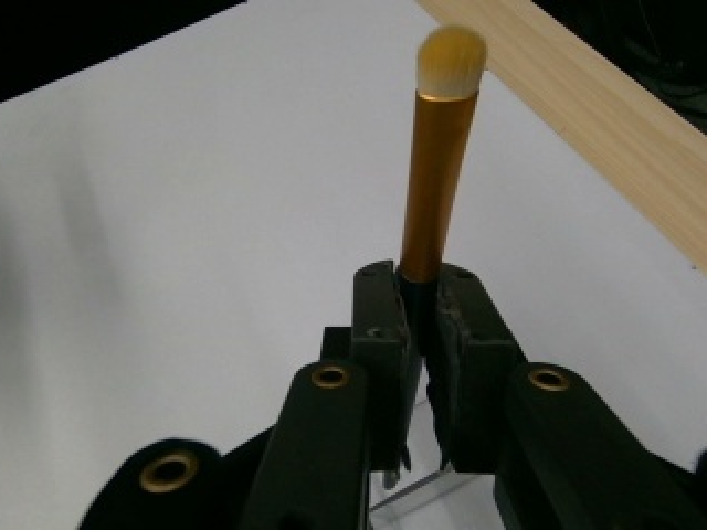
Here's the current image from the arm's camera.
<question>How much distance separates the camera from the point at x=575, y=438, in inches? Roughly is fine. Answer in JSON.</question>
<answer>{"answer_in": 2}</answer>
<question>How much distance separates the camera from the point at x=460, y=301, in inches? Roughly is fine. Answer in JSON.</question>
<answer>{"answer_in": 3}</answer>
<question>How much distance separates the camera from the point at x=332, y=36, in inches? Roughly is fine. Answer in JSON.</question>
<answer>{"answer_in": 16}</answer>
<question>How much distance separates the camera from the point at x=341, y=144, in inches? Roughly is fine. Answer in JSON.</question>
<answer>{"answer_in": 14}</answer>
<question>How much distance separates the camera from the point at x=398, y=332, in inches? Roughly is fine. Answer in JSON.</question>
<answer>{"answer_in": 3}</answer>
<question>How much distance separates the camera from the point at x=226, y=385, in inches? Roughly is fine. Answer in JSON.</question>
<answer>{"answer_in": 11}</answer>
